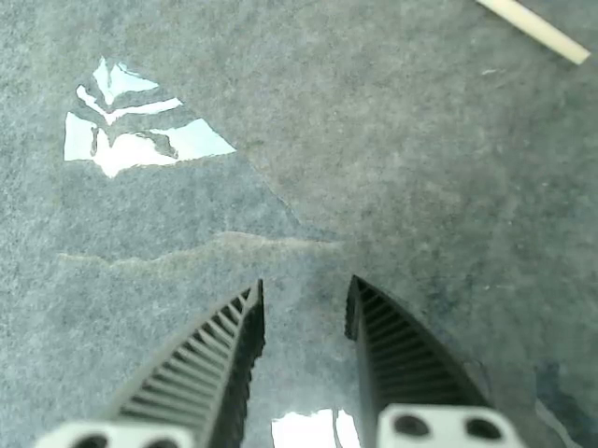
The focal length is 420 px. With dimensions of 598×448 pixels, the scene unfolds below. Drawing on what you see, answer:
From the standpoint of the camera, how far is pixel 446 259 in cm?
13.4

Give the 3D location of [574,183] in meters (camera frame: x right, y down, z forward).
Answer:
(0.083, -0.013, 0.128)

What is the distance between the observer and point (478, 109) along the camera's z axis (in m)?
0.139

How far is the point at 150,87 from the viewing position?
0.177 metres

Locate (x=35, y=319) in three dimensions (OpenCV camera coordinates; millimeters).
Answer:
(-107, 38, 173)

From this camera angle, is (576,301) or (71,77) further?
(71,77)

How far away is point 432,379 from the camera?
0.085m

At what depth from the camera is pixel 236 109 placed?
164 mm

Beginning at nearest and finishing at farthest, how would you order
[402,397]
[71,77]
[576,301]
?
1. [402,397]
2. [576,301]
3. [71,77]

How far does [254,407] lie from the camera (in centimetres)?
14.3

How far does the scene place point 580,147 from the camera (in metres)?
0.129

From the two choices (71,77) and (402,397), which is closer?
(402,397)

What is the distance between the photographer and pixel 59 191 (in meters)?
0.181

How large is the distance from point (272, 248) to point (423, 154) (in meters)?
0.061

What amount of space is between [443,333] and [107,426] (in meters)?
0.097

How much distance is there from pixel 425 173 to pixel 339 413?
8.3cm

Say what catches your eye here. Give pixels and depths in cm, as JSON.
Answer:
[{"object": "pale blue scrap", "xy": [130, 140], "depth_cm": 17.6}]

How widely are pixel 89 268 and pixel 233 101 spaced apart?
88 mm
